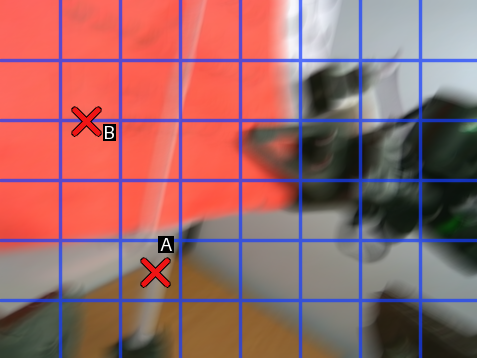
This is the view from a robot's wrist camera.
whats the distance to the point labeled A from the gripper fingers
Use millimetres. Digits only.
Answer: 259
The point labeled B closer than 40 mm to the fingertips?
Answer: No.
